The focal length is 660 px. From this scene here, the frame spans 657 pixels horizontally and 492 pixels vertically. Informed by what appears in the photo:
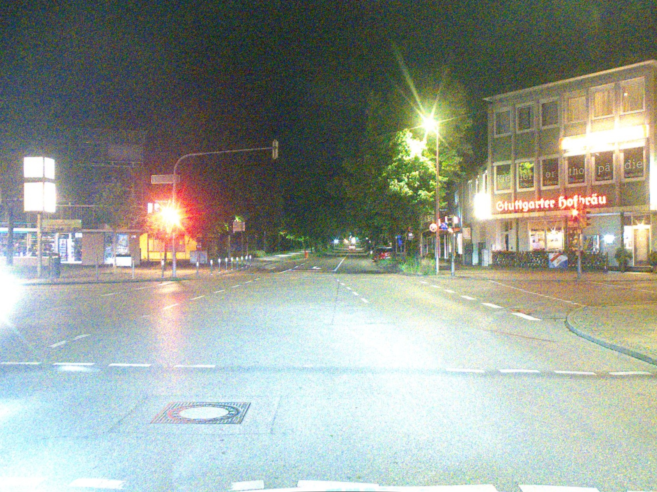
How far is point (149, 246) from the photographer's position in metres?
80.1

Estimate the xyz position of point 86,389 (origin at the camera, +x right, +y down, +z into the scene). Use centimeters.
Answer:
(-255, 144, 705)

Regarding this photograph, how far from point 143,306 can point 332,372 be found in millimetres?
9856

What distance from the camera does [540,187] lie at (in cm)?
3803

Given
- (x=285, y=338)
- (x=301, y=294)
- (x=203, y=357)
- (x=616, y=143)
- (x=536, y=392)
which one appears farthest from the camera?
(x=616, y=143)

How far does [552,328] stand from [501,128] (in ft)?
97.9

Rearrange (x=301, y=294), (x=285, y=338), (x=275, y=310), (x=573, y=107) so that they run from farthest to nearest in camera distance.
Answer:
1. (x=573, y=107)
2. (x=301, y=294)
3. (x=275, y=310)
4. (x=285, y=338)

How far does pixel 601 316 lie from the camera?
13870 mm

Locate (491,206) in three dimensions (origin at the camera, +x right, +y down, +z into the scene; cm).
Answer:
(1002, -232, 4046)

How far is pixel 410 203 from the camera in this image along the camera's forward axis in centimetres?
4007

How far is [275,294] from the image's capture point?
21.6 metres

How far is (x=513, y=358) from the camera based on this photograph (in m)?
9.25

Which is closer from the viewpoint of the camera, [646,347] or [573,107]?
[646,347]

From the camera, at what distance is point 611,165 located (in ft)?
119

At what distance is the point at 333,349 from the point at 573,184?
99.1ft

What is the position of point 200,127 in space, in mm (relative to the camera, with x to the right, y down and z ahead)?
(-11700, -10321, 60853)

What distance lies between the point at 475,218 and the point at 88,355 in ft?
135

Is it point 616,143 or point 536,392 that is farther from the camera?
point 616,143

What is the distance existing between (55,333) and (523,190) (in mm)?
32014

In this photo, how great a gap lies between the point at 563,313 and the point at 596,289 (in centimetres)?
954

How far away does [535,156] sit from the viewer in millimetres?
38071

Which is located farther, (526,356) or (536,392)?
(526,356)

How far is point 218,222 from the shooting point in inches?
2281
